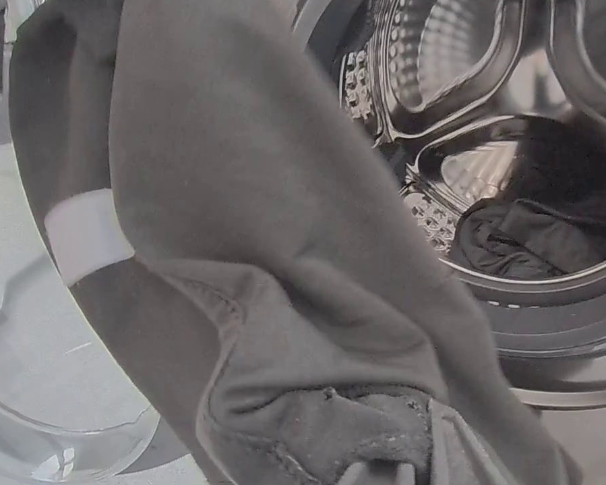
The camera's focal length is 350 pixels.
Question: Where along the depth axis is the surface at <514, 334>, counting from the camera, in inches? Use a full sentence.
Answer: From the lens, the surface at <514, 334> is about 9.8 inches away.

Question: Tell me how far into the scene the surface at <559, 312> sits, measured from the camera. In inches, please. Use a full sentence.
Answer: The z-distance from the camera to the surface at <559, 312> is 9.2 inches.

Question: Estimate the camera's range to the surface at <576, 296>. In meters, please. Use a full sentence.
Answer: The surface at <576, 296> appears at a camera distance of 0.236 meters.

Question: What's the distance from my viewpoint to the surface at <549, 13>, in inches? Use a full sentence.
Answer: The surface at <549, 13> sits 11.4 inches from the camera.

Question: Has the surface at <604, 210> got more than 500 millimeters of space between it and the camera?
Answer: no

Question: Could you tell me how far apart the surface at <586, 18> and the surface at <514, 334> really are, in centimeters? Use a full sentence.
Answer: The actual distance between the surface at <586, 18> and the surface at <514, 334> is close to 37.0 centimeters.

